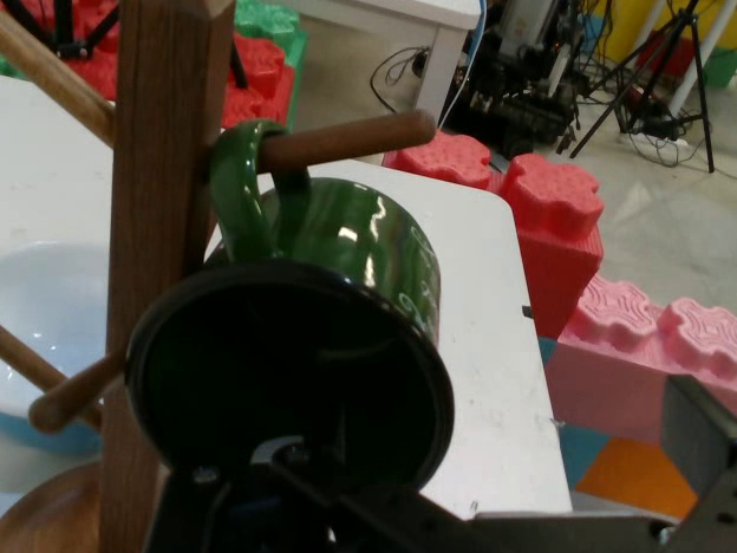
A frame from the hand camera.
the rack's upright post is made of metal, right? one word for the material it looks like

Wood

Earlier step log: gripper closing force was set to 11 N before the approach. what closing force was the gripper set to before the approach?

11 N

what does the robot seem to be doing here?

It seems to be hanging a mug on a wooden rack or taking it off.

In terms of depth, which comes first from the camera: pixel (558, 161) or the peg located at (345, 142)?

The peg located at (345, 142).

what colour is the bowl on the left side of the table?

light blue and white

